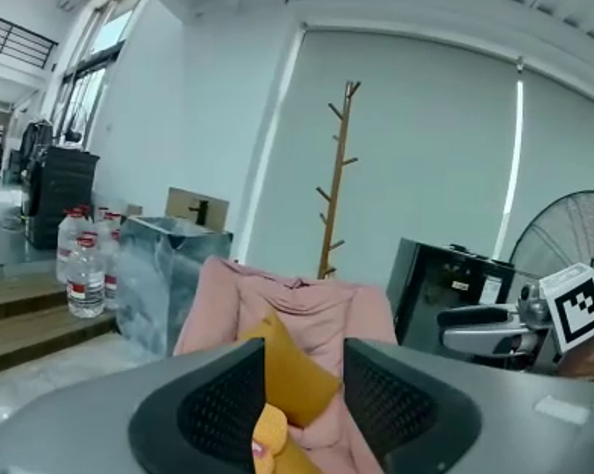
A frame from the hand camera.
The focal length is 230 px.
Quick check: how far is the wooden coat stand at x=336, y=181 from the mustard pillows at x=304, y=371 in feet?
2.4 ft
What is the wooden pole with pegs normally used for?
Hanging coats and hats
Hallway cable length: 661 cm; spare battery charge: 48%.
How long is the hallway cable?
661 cm
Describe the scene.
A tall indoor space has pale walls, high windows and a large grey-green panel at the back. A pink padded chair with mustard-coloured cushions sits in the middle, with a wooden coat stand behind it. Large clear bottles with red caps and a grey box-like container are on the left, while a dark cabinet and a big fan are on the right.
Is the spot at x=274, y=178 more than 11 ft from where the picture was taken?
no
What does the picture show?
It shows a gripper's view of a high-ceilinged room with soft seating, storage items and a large fan.
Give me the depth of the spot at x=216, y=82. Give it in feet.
5.0 ft
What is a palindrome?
A palindrome is a word or phrase that reads the same forwards and backwards.
